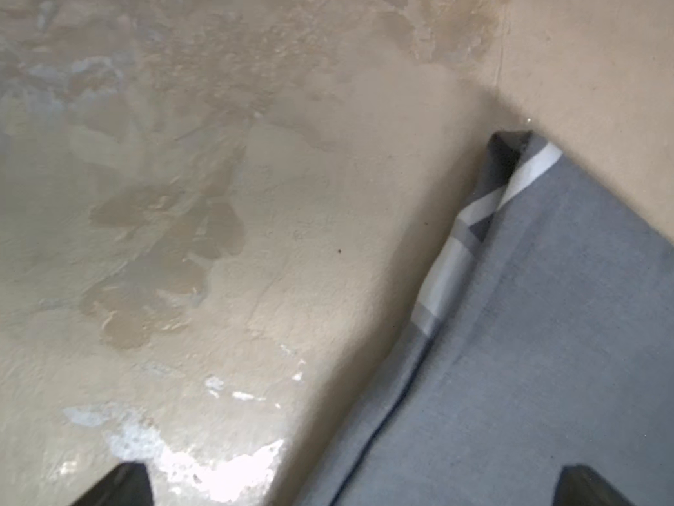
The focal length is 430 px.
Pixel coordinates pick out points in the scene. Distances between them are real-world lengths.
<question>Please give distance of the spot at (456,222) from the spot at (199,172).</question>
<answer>9.4 cm</answer>
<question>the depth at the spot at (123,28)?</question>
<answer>14.2 cm</answer>
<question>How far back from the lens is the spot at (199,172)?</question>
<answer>15.0 cm</answer>
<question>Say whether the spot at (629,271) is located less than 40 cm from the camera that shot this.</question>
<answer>yes</answer>
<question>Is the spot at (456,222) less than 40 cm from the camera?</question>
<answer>yes</answer>
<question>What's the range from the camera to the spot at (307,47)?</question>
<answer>15.4 cm</answer>
